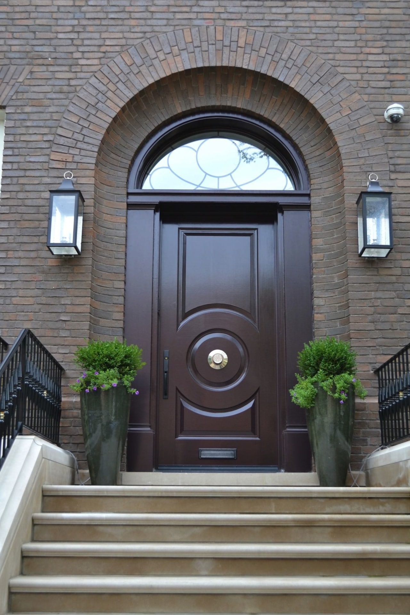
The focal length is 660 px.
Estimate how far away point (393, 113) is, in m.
6.00
